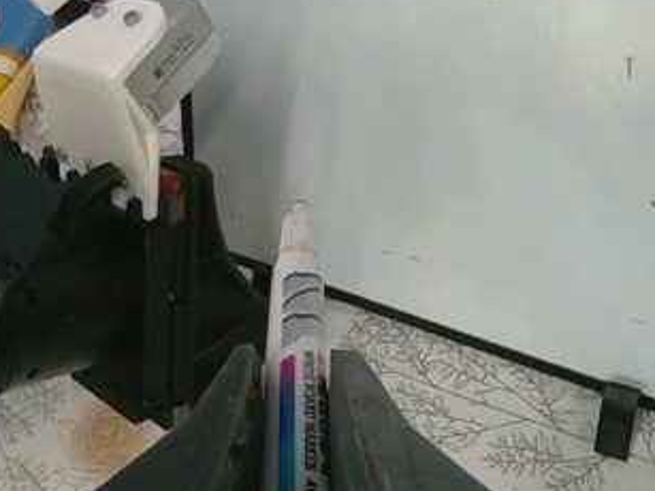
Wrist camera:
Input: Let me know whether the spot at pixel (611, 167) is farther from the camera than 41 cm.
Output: No.
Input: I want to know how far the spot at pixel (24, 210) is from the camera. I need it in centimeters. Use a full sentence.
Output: From where the picture was taken, the spot at pixel (24, 210) is about 23.3 cm away.
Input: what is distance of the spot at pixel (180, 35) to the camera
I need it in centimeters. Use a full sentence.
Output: From where the picture was taken, the spot at pixel (180, 35) is about 30.3 cm away.
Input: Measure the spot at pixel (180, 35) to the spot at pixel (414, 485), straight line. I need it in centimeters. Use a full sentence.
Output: The distance from the spot at pixel (180, 35) to the spot at pixel (414, 485) is 23.9 cm.
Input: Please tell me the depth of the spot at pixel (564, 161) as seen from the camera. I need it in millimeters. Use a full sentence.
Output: The spot at pixel (564, 161) lies at roughly 336 mm from the camera.
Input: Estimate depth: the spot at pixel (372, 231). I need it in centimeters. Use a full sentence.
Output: The spot at pixel (372, 231) appears at a camera distance of 39.0 cm.
